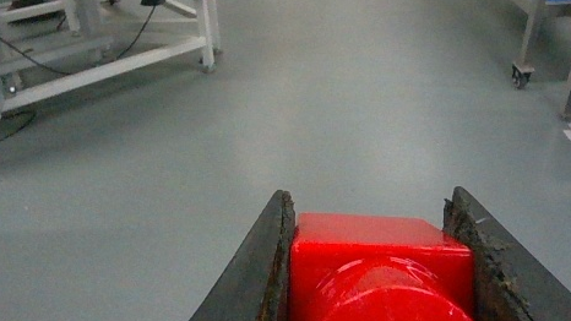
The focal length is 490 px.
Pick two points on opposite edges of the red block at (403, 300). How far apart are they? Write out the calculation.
Actual size ~ 3.1 cm
Endpoints: (291, 300), (472, 300)
Apparent size = 472 - 291 = 181 px
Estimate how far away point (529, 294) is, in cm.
7.0
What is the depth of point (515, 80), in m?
2.232
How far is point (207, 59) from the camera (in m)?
2.327
